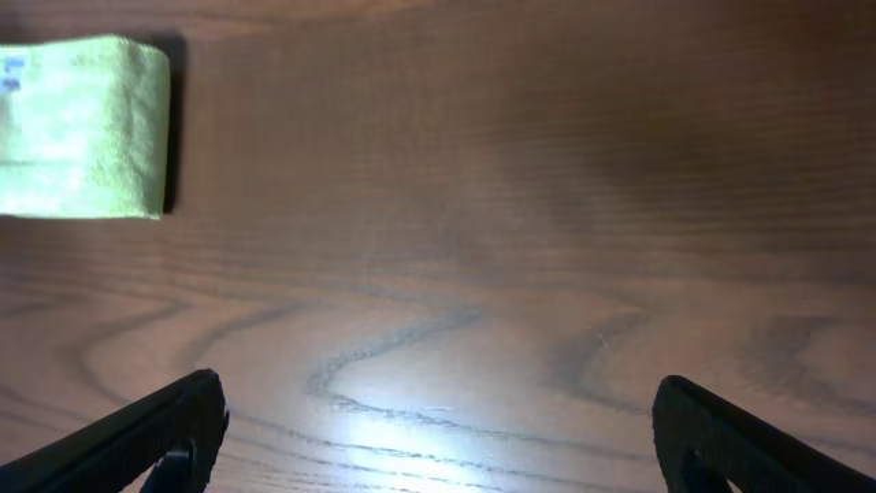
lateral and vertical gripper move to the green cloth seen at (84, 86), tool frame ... Left by 217 millimeters / up by 47 millimeters.
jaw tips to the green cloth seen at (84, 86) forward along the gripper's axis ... 214 millimeters.
